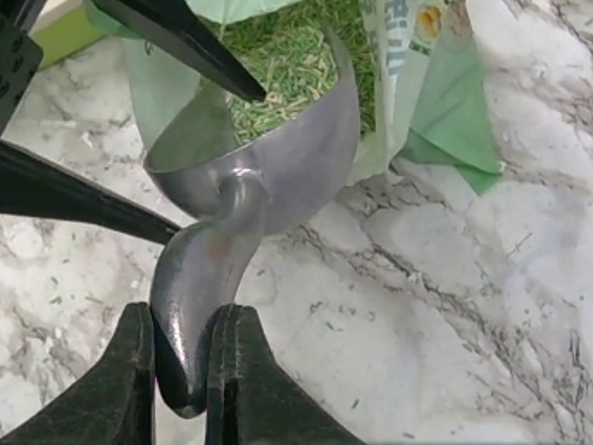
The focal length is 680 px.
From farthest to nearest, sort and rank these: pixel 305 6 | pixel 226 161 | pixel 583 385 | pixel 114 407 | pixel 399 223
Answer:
pixel 399 223 → pixel 583 385 → pixel 305 6 → pixel 226 161 → pixel 114 407

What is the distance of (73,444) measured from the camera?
0.240 feet

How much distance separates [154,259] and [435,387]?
0.208m

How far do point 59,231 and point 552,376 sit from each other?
353mm

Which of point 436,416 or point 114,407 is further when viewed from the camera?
point 436,416

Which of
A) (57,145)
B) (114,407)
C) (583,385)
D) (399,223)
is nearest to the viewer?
(114,407)

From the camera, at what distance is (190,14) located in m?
0.207

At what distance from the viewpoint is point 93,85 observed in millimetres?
543

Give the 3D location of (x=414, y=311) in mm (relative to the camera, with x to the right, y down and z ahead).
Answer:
(72, 55, 431)

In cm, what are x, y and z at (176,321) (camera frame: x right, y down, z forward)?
(-2.5, 2.0, 13.8)

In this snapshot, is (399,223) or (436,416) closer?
(436,416)

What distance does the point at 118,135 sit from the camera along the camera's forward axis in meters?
0.522

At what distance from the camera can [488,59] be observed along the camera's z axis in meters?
0.475

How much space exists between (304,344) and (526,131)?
0.197 meters

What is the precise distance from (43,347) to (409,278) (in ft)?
0.864

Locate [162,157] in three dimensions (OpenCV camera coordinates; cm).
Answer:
(-5.1, -2.4, 25.4)

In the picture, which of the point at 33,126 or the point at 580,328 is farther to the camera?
the point at 33,126

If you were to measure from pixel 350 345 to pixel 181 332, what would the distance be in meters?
0.307

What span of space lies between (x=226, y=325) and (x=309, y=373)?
315 millimetres

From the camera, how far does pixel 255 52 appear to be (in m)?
0.268

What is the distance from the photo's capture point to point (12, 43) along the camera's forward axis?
0.212 m

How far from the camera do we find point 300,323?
1.455 ft

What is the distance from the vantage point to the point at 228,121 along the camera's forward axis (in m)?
0.267
